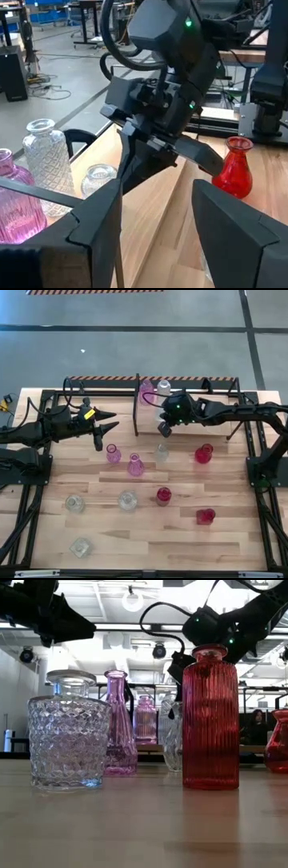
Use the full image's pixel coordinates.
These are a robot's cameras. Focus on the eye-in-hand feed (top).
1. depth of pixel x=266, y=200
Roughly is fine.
47 centimetres.
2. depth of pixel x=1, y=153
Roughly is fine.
29 centimetres.
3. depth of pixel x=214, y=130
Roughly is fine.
67 centimetres.
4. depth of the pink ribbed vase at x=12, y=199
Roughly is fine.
30 centimetres.
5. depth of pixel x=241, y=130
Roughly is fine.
65 centimetres.
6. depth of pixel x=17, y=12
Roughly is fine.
380 centimetres.
